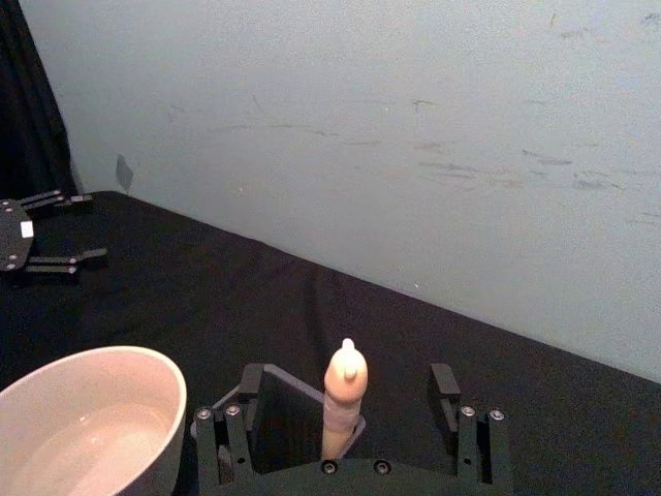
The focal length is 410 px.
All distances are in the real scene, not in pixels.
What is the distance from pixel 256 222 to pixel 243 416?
1.614 ft

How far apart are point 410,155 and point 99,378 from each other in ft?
1.13

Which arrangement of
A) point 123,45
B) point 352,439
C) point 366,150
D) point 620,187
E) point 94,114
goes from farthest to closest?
point 94,114, point 123,45, point 366,150, point 620,187, point 352,439

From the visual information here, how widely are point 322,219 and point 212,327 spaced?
0.632 ft

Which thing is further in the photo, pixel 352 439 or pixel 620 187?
pixel 620 187

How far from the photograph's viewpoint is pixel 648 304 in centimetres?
34.7

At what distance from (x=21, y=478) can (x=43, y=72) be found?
82.8 centimetres

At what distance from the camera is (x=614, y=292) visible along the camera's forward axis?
1.178 ft

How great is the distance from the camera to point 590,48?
302mm

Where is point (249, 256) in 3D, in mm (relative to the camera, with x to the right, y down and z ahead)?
(-110, 12, 569)

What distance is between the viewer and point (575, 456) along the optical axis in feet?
0.98

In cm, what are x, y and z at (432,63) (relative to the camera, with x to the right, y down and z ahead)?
(9.6, -17.0, 37.3)

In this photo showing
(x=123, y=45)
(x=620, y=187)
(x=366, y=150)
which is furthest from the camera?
(x=123, y=45)

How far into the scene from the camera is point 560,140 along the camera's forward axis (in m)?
0.34

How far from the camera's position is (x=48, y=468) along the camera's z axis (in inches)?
11.05

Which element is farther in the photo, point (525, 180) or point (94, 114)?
point (94, 114)

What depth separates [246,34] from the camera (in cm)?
48.3

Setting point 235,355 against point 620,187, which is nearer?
point 620,187

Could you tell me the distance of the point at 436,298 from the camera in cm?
47.3

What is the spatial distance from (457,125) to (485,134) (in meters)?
0.03

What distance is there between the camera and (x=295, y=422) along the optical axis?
0.21 meters

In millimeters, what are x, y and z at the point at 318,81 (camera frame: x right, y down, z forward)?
(-11, -186, 452)

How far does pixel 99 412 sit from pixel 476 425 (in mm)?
291
